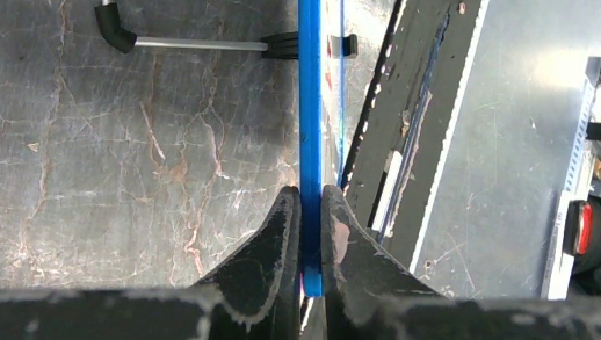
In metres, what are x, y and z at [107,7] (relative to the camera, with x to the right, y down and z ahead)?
(-0.094, -0.079, 0.241)

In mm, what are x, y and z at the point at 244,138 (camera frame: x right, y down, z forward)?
(-35, -20, 316)

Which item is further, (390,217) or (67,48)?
(390,217)

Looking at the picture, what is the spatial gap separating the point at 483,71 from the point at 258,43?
299 millimetres

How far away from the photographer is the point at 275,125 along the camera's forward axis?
33.1 cm

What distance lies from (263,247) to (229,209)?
22.1 centimetres

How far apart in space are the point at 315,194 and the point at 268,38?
202mm

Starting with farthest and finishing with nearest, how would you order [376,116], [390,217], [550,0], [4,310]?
[550,0] > [390,217] > [376,116] > [4,310]

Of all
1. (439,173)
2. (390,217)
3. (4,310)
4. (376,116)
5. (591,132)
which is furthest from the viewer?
(591,132)

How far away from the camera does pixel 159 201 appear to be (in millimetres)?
283

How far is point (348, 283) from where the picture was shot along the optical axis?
80mm

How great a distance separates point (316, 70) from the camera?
0.416ft

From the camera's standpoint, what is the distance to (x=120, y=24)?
248mm

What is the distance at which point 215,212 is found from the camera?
0.31 meters

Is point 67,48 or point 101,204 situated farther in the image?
point 101,204

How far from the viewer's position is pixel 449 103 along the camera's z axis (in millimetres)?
473

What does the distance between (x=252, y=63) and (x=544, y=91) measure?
47.0 cm

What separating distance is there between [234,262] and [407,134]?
36.3cm

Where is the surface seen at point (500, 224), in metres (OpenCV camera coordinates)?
(0.236, 0.064, 0.587)

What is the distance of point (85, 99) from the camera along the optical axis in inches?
9.69

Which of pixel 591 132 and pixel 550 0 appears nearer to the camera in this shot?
pixel 550 0

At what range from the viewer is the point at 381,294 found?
76 millimetres

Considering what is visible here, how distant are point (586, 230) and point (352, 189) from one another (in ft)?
1.66
